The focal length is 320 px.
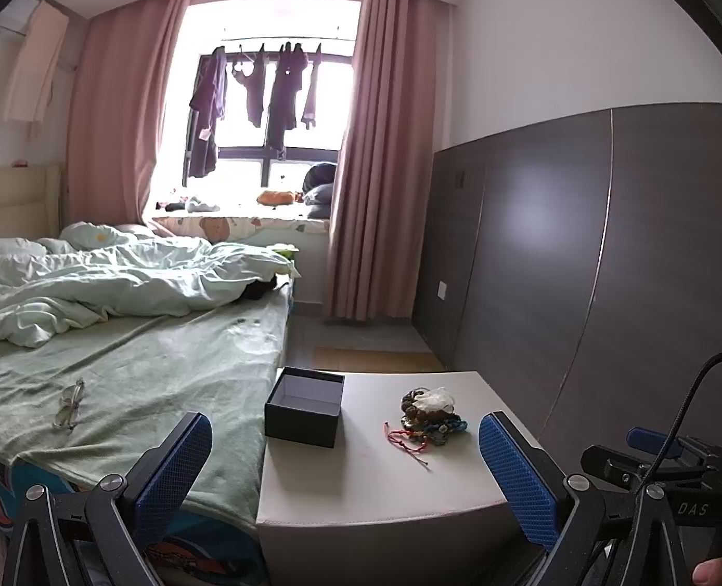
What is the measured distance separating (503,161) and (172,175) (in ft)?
8.593

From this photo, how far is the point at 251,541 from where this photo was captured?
276 mm

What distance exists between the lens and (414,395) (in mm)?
517

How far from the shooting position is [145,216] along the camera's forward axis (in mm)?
1672

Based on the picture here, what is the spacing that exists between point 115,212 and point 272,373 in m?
1.892

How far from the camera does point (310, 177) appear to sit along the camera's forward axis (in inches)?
84.78

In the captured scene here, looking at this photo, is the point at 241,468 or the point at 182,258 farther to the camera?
the point at 182,258

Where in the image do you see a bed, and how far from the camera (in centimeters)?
(97,375), 44.3 centimeters

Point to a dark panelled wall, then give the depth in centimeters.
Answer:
(601,271), 67.4 centimeters

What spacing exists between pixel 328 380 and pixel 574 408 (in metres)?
0.706

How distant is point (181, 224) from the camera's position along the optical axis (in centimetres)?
182.0

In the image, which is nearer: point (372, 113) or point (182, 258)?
point (182, 258)

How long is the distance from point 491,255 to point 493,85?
867mm

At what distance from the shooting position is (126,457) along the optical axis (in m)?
0.299

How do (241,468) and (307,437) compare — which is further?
(307,437)

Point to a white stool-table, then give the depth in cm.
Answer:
[372, 474], 37.0 cm

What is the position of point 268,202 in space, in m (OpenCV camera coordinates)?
(-0.741, -0.742, 2.453)

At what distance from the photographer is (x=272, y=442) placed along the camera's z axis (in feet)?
1.318

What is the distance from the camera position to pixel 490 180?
1.276 metres

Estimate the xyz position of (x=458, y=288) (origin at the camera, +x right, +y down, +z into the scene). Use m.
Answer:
(0.485, -0.027, 1.545)

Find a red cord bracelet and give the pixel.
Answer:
(406, 437)
